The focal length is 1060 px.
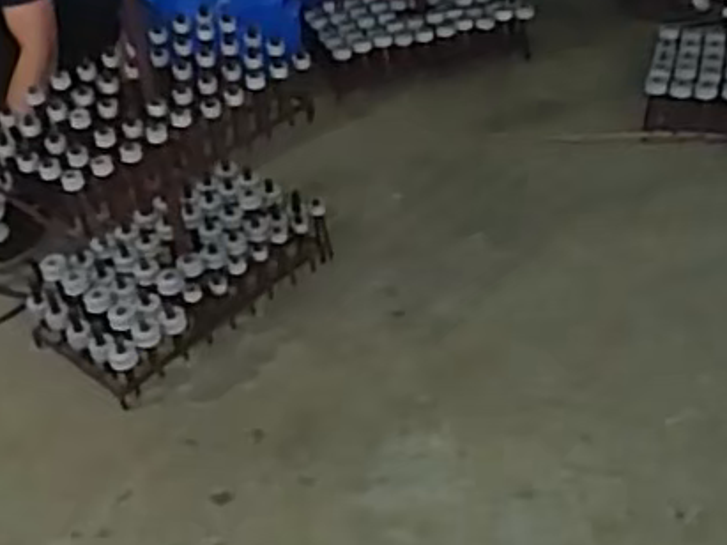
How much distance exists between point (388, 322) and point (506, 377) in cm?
23.5

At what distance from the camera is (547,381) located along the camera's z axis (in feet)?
5.547

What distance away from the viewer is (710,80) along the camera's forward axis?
199.8cm

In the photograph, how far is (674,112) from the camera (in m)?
2.051

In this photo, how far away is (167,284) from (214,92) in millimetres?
344

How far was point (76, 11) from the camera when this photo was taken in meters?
1.894

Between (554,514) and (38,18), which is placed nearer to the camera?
(554,514)

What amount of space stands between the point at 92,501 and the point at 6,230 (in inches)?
22.40

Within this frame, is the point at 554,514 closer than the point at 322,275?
Yes

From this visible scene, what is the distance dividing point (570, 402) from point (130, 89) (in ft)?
2.753

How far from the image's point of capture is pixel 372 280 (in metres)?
1.893

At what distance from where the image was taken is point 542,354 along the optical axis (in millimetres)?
1735

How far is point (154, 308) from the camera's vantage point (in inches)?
67.00

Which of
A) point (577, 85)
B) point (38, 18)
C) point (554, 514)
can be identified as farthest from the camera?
point (577, 85)

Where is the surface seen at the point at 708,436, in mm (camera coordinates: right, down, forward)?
(502, 238, 1561)

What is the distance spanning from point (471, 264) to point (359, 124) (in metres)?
0.461

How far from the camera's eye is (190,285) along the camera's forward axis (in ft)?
5.742

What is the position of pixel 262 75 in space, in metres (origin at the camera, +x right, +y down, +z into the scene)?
(-0.156, -0.306, 1.626)

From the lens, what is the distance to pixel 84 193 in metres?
1.477

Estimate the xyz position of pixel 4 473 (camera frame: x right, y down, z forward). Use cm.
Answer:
(-55.8, 31.2, 164.8)

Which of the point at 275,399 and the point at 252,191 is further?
the point at 252,191

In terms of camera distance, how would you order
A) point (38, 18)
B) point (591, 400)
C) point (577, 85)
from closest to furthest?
point (591, 400) < point (38, 18) < point (577, 85)

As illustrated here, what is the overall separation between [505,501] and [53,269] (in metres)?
0.838
